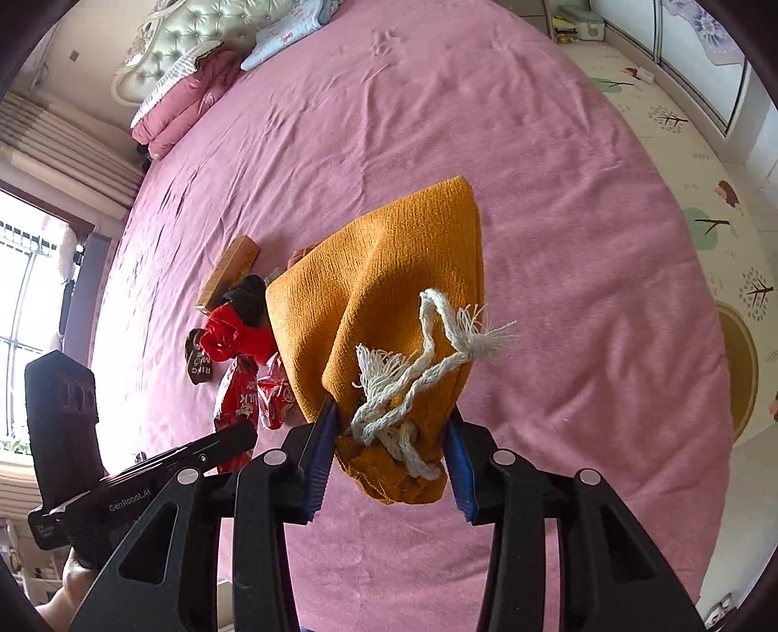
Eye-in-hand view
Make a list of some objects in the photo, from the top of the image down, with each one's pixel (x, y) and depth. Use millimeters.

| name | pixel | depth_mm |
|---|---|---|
| orange rectangular box | [237, 260] | 378 |
| black cloth | [247, 298] | 345 |
| red cloth | [225, 336] | 316 |
| red snack package | [276, 396] | 298 |
| red snack package | [237, 398] | 161 |

